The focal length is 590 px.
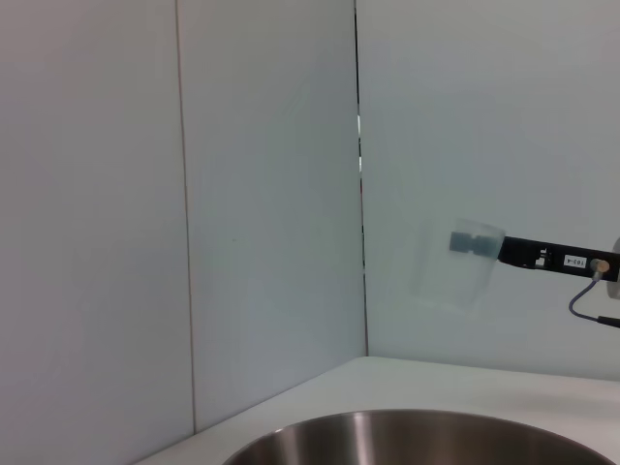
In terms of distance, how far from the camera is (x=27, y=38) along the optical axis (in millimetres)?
486

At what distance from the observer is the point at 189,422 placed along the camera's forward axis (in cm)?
63.8

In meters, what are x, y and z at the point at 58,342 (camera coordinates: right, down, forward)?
(-0.209, 0.092, 0.510)

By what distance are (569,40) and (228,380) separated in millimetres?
610

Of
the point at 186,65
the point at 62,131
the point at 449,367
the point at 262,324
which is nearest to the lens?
the point at 62,131

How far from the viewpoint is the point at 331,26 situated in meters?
0.881

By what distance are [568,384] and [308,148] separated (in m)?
0.459

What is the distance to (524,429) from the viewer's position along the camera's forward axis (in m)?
0.373

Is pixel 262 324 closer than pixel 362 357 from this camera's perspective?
Yes

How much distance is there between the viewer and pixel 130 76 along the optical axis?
0.572 meters

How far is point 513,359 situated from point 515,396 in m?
0.127

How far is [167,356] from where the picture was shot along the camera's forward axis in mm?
612

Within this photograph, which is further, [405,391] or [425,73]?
[425,73]

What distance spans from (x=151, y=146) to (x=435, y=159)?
17.88 inches

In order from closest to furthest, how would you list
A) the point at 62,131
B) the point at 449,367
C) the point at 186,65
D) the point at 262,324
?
1. the point at 62,131
2. the point at 186,65
3. the point at 262,324
4. the point at 449,367

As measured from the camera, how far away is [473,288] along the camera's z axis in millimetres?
866

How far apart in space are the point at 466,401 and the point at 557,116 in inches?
15.37

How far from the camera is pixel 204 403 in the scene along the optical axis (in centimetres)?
65.8

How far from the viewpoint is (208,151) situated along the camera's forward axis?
2.171 feet

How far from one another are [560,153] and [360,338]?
407 mm

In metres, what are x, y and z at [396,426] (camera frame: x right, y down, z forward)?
(0.064, 0.132, 0.409)

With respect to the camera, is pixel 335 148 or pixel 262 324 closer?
pixel 262 324

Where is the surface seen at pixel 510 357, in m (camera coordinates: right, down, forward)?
(0.293, 0.175, 0.843)
